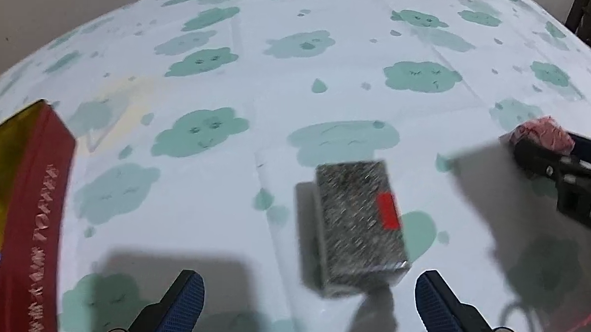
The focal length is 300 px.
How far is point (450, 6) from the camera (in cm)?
31.2
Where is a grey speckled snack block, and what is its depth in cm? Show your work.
Position in the image: (360, 221)
Edges: (354, 161), (367, 287)
Apparent size = √((367 − 354)² + (287 − 161)²) = 127 px
Real size ≈ 5.9 cm
Distance = focal length × real size ÷ apparent size = 300 × 5.9 ÷ 127 = 13.9 cm
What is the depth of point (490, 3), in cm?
33.8
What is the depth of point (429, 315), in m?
0.095
